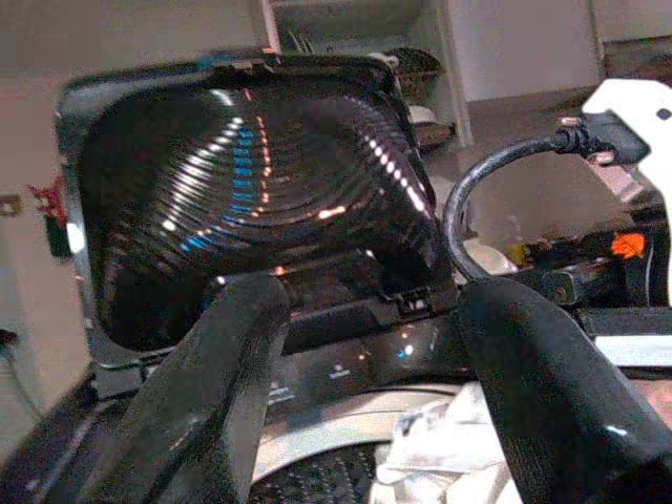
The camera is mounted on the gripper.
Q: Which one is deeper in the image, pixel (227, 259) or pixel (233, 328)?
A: Pixel (227, 259)
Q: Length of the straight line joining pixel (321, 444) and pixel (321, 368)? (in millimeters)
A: ~93 mm
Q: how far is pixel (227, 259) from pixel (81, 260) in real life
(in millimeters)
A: ~168 mm
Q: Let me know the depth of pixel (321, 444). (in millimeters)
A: ~527 mm
